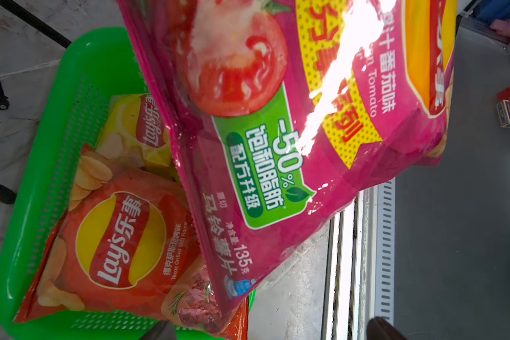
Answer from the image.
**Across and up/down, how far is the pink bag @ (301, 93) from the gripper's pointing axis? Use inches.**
right by 1, then up by 3

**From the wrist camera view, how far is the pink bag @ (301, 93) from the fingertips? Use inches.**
4

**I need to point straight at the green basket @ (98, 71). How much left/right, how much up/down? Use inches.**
left by 9, then up by 4

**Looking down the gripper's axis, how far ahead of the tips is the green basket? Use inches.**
11

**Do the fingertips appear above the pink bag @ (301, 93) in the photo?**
no

